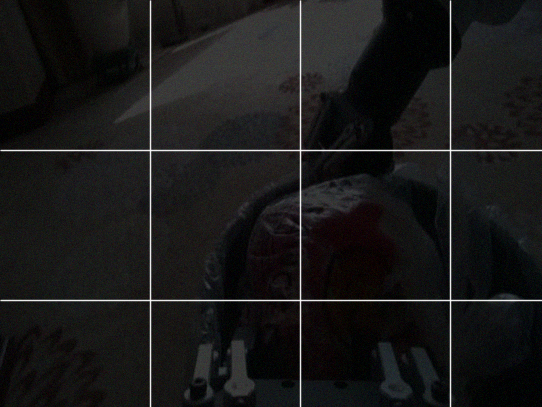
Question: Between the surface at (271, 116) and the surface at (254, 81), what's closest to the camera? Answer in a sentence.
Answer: The surface at (271, 116) is in front.

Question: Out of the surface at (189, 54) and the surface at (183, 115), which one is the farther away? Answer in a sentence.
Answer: I think the surface at (189, 54).

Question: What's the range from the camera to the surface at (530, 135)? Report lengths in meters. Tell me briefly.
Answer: Looks like 1.04 m.

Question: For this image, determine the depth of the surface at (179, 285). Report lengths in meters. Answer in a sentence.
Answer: It's about 0.90 m away.

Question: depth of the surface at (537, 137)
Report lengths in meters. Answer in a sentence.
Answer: I'd say 1.03 m.

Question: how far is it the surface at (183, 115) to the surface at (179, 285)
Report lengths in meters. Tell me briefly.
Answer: Approximately 0.94 m.

